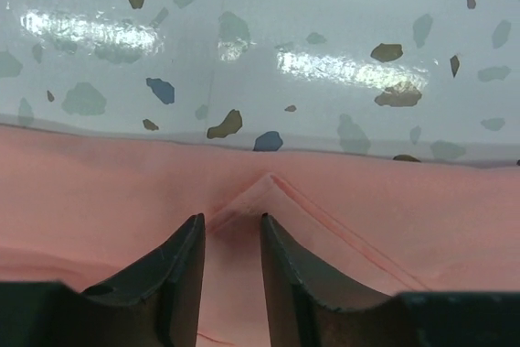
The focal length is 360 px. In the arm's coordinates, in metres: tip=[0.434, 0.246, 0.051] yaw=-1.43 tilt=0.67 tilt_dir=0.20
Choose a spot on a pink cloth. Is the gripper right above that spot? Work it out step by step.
Pink cloth: at (33, 204)
Where the gripper would land: (232, 217)
Error right in the picture ≈ -0.102 m
Error up in the picture ≈ -0.001 m
Picture right, in the arm's axes = (cos(yaw), sin(yaw)) = (cos(-1.43), sin(-1.43)) = (0.140, -0.990)
Picture up, in the arm's axes = (-sin(yaw), cos(yaw)) = (0.990, 0.140)
Move = error right · picture right + error up · picture up = -0.102 · (0.140, -0.990) + (-0.001) · (0.990, 0.140) = (-0.015, 0.101) m
Target = tip + move = (0.434, 0.246) + (-0.015, 0.101) = (0.419, 0.347) m
Distance to move = √((-0.015)² + 0.101²) = 0.102 m
Lined up (within 0.02 m)? 0.102 ≥ 0.02, so no
